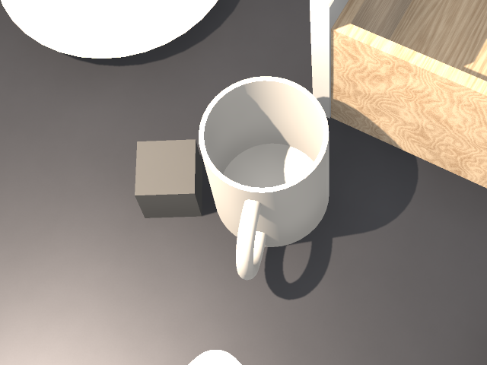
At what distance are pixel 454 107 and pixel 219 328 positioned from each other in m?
0.195

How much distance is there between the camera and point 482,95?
53.4cm

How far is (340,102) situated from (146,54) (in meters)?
0.152

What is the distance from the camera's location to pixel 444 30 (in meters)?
0.669

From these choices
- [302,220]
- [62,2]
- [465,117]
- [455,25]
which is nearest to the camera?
[465,117]

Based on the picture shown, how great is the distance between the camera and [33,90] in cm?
69.4

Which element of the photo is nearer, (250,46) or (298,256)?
(298,256)

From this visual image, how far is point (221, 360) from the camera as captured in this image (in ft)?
1.745

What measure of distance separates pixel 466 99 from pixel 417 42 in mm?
131

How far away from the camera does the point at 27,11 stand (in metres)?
0.701

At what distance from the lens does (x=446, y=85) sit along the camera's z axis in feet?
1.786

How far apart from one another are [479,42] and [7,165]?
0.325 metres

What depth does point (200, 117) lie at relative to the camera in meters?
0.675

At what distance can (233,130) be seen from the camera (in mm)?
624

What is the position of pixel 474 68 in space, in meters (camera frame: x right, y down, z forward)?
(0.151, -0.075, 0.656)

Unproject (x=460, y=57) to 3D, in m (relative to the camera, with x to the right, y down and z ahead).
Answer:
(0.143, -0.083, 0.660)

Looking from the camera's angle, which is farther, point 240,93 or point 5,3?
point 5,3

